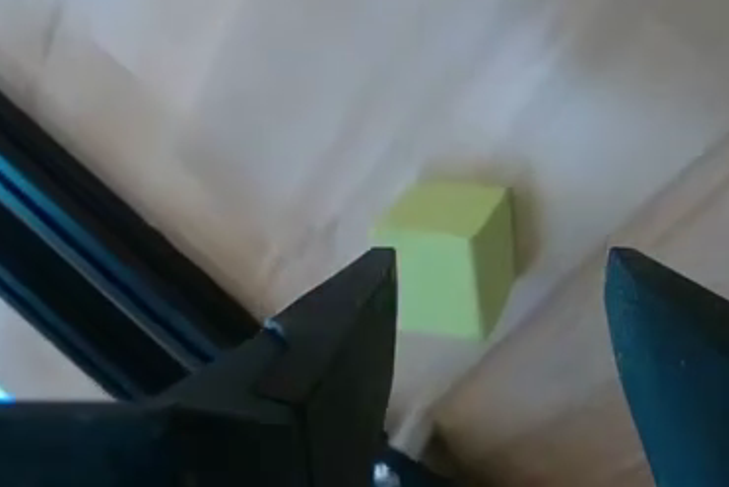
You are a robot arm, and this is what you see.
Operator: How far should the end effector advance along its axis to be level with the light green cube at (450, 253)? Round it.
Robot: 5 cm.
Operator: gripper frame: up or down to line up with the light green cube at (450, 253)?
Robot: Down.
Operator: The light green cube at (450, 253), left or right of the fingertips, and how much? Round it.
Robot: 1 cm left.
